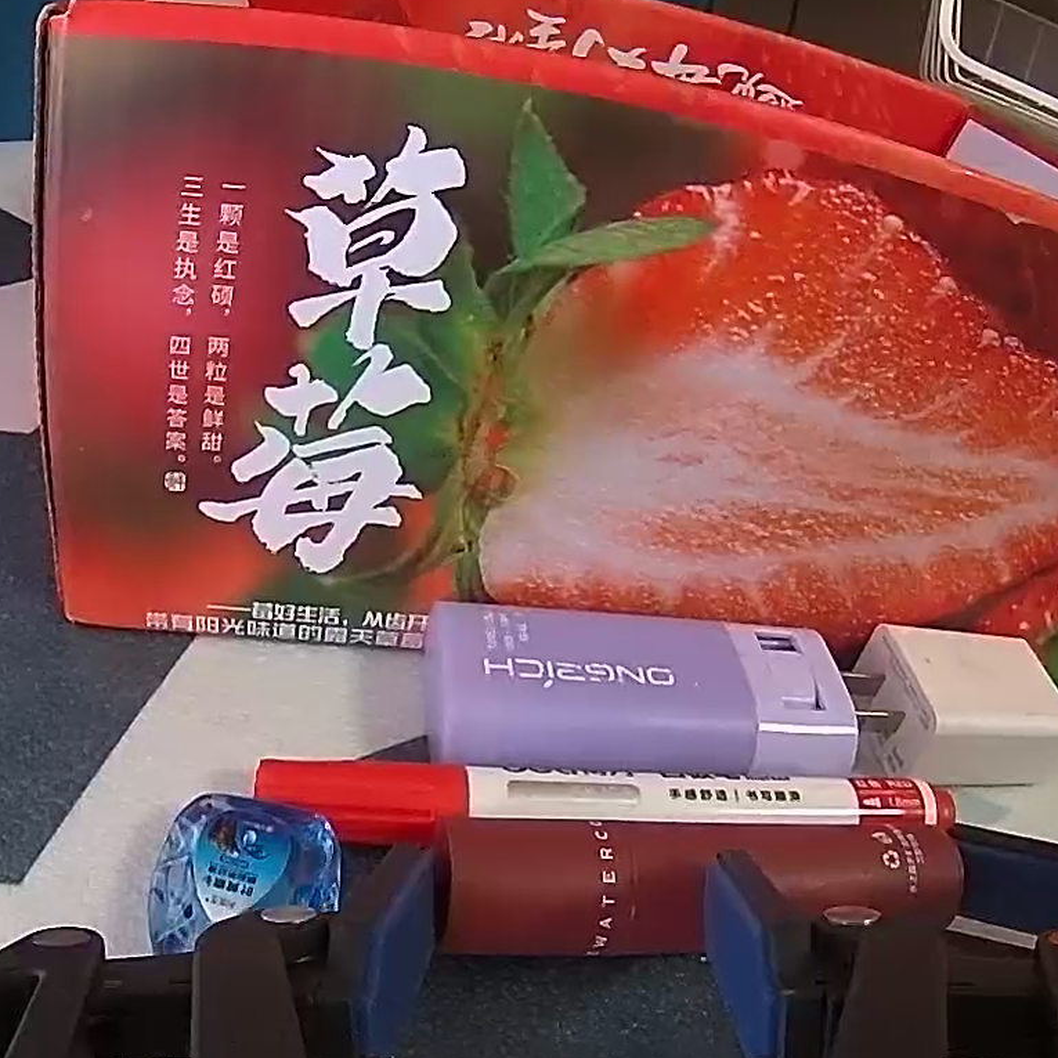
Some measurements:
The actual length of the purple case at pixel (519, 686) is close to 9 cm.
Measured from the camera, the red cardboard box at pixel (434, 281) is 17 cm away.
